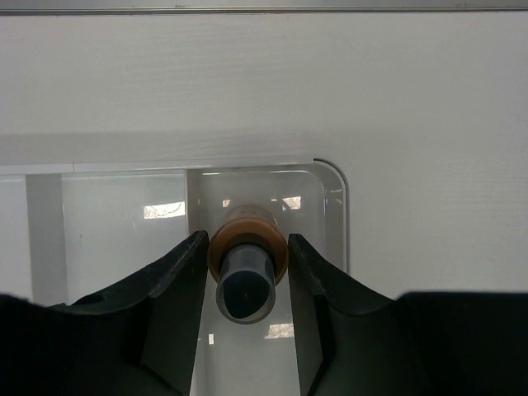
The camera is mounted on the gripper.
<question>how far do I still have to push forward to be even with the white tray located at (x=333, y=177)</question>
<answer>About 57 millimetres.</answer>
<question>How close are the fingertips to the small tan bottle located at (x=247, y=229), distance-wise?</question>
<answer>About 20 millimetres.</answer>
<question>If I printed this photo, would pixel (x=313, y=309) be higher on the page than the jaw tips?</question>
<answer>No.</answer>
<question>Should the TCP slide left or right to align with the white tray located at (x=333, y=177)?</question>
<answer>Right.</answer>
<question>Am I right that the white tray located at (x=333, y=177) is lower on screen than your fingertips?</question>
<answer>No.</answer>
